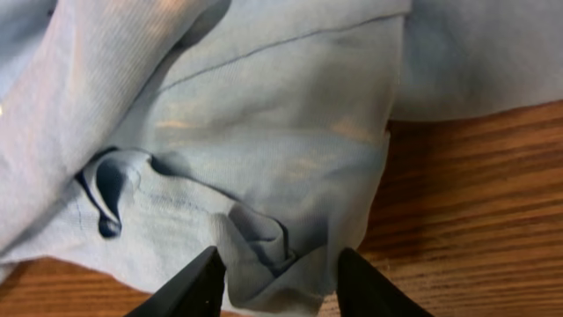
Give me the depth of the cloth seen at x=230, y=108. No need to be exact.
0.08 m
how much sideways and how much vertical for the gripper to target the cloth seen at x=230, y=108
No need to be exact.
0.01 m left, then 0.05 m up
